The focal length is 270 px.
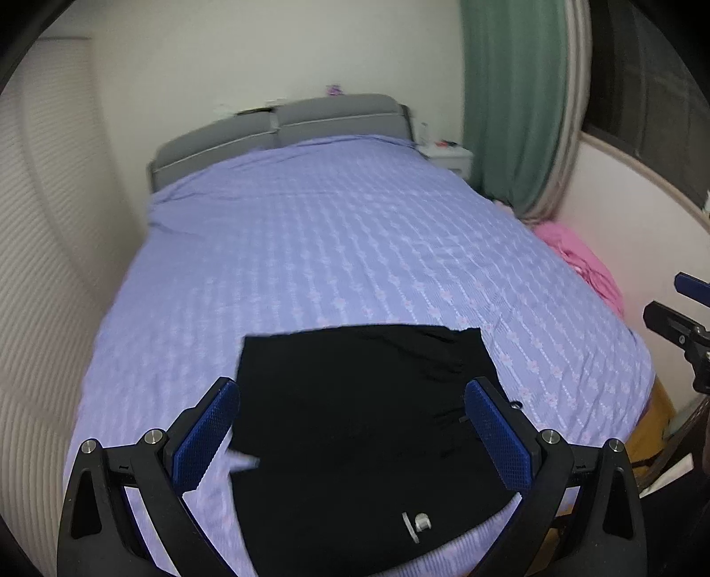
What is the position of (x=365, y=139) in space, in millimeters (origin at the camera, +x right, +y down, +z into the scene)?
(94, -1050, 1540)

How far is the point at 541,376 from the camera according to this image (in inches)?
18.59

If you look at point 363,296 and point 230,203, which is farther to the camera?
point 230,203

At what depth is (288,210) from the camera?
3.346ft

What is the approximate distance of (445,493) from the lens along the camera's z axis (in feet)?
1.151

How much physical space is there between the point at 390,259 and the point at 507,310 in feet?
1.159

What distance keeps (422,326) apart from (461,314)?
0.360 feet

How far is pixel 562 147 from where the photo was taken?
100.7 centimetres

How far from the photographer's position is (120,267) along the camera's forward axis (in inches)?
60.36

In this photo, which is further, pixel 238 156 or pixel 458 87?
pixel 458 87

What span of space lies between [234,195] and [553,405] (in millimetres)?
1465

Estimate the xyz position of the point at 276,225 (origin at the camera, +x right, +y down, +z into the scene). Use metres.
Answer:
(-0.275, -0.280, 0.949)

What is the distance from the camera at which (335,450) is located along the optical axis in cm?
41.3

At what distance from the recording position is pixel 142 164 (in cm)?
151.9

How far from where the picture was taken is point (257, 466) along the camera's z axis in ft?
1.302

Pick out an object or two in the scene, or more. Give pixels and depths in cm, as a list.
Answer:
- purple cover (337, 239): 84.6 cm

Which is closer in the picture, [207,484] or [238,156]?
[207,484]

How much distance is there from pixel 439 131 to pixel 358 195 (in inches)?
62.47
